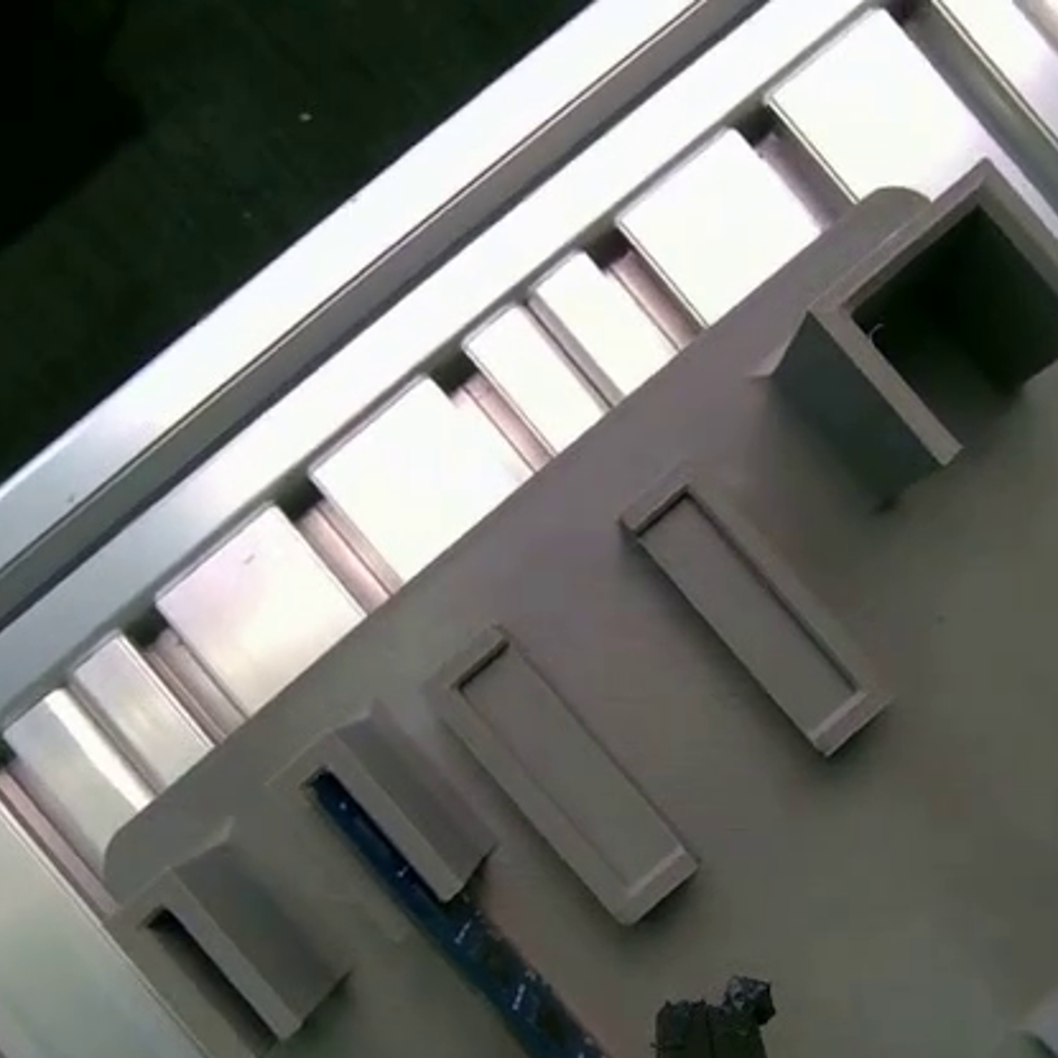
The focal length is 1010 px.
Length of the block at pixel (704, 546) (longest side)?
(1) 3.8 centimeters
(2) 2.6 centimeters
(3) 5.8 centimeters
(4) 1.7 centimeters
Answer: (3)
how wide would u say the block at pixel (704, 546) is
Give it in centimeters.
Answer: 1.8 centimeters
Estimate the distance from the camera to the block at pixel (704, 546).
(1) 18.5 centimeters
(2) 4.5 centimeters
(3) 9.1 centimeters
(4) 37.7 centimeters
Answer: (1)
